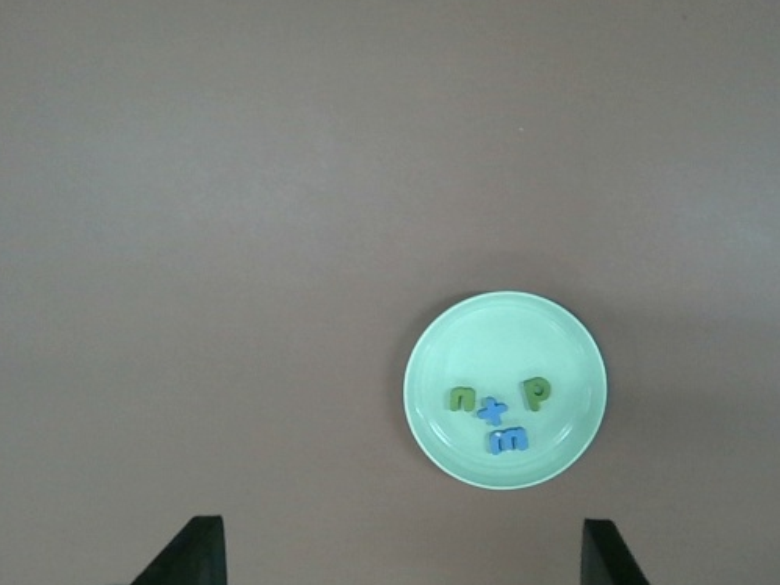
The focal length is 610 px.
What depth would a depth sensor at the camera report for the green plate at (466, 341)? (Unit: cm) Return JSON.
Answer: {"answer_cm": 61.1}
check: width of the green plate at (466, 341) < 30 cm? Return JSON.
Answer: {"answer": true}
